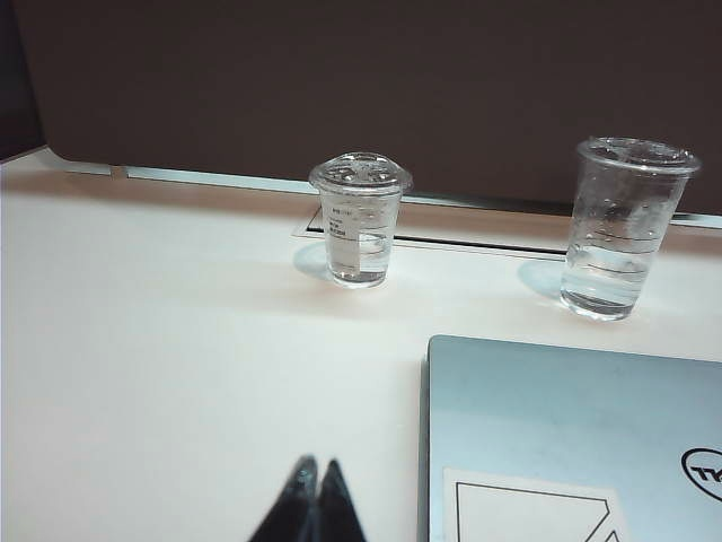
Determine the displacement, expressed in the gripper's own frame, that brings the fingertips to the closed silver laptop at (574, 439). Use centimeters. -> Move the gripper 12.9 centimeters right, 15.5 centimeters down and 15.5 centimeters forward.
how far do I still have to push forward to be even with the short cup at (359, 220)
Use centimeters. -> The short cup at (359, 220): 36.1 centimeters.
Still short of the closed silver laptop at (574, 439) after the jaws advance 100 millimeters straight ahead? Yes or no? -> yes
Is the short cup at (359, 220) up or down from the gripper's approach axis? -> In the tool frame, pointing straight at the short cup at (359, 220) requires the gripper to move down.
